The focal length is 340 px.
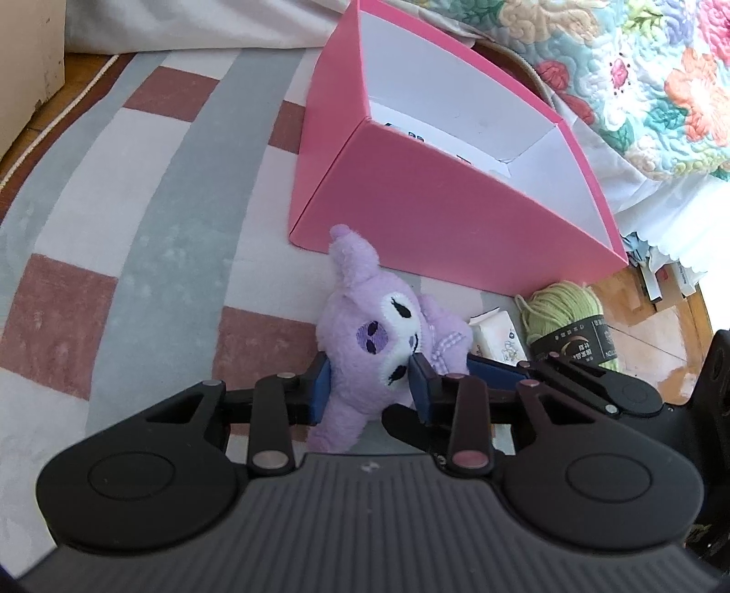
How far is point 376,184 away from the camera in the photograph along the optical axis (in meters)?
0.164

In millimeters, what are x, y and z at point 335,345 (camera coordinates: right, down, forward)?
(-13, 25, 134)

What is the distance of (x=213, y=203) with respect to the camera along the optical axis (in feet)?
0.658

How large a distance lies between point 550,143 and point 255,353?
1.300 ft

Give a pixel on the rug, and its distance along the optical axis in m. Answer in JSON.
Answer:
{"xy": [137, 192], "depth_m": 0.175}

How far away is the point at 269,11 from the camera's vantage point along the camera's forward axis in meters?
0.240

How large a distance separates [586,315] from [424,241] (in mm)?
166

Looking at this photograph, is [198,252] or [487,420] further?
[198,252]

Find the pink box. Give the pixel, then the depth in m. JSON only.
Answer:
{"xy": [438, 219], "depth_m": 0.193}

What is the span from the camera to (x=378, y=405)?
138 millimetres

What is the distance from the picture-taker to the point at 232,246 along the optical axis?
0.196m

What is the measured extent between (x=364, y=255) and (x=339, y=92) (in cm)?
10.2

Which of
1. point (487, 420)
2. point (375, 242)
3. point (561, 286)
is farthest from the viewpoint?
point (561, 286)

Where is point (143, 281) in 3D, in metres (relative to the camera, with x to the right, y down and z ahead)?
(-0.124, -0.001, 0.159)

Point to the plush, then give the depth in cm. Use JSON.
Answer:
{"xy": [365, 347], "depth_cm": 13.3}

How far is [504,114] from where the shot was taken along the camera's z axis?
338mm

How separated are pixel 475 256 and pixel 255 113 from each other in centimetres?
21.2

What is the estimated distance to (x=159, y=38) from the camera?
0.209 metres

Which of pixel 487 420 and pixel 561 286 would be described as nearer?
pixel 487 420

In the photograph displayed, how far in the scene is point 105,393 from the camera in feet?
0.411
